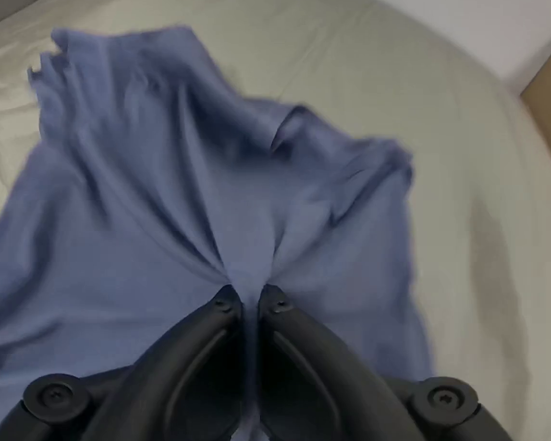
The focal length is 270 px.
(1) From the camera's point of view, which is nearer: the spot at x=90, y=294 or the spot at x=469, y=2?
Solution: The spot at x=90, y=294 is closest.
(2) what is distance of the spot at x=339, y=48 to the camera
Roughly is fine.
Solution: Close to 37 centimetres.
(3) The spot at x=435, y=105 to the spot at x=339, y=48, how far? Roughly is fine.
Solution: Around 19 centimetres.
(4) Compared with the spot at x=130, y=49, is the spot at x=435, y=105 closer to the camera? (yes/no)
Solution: No.
